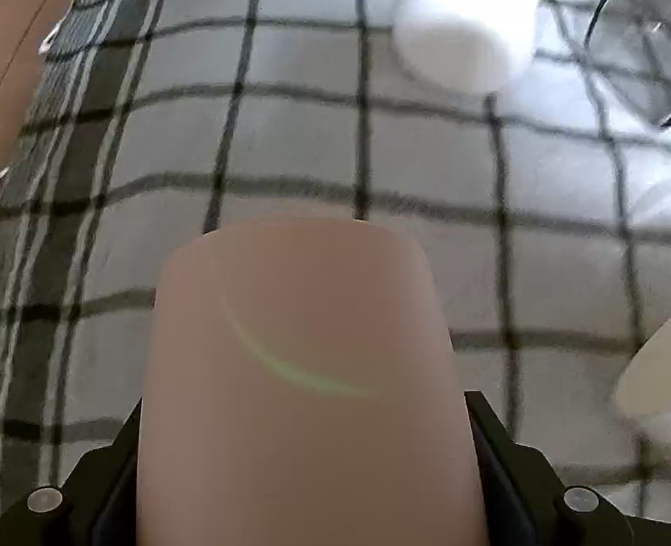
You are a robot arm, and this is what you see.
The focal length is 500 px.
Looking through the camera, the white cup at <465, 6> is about 17.4 cm away.
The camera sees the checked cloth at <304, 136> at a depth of 21.5 cm.
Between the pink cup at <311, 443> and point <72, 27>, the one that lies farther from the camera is point <72, 27>.
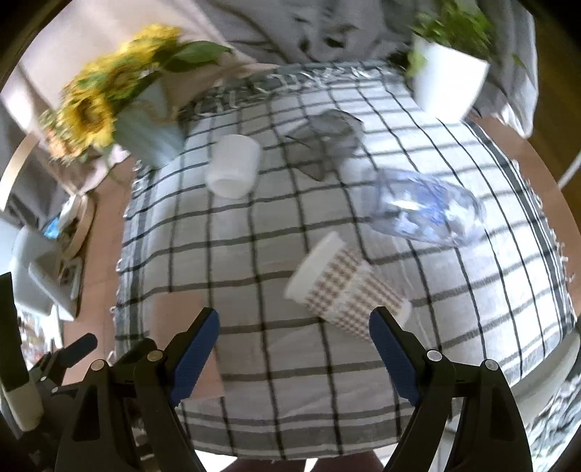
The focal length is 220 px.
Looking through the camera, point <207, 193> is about 30.7 cm away.
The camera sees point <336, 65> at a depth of 34.8 cm.
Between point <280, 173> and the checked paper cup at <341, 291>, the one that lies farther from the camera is point <280, 173>.
